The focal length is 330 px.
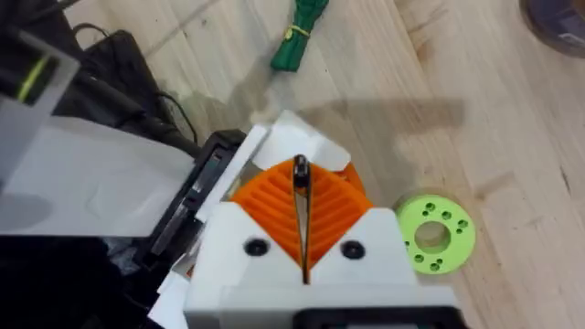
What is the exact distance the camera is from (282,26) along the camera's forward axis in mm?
374

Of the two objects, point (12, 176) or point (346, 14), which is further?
point (346, 14)

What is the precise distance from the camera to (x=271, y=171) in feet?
0.46

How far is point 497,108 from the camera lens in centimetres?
35.1

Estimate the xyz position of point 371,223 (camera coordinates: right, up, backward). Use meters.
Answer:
(0.023, -0.020, -0.104)

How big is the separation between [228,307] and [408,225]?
1.068 feet

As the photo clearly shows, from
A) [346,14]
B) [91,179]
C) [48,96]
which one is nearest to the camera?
[48,96]

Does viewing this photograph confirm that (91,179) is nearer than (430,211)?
Yes

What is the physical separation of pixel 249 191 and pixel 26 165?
0.09 metres

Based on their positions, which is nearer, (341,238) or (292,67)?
(341,238)

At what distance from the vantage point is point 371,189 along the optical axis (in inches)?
15.25

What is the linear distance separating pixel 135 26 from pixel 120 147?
294 mm

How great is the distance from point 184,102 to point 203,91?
2.8 cm

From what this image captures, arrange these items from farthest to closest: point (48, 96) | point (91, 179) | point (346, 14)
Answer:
point (346, 14) > point (91, 179) > point (48, 96)

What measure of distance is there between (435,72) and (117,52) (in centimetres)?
36.6

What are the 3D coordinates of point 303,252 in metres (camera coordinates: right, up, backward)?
(0.002, -0.029, -0.105)

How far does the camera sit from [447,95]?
35.7 centimetres

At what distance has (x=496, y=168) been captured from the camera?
14.20 inches

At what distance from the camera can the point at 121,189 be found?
0.17 m

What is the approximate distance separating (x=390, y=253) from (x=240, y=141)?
152 mm

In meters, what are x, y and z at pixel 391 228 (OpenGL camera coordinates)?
(0.029, -0.021, -0.102)

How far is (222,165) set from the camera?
0.22 metres

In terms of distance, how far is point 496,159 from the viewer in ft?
1.18
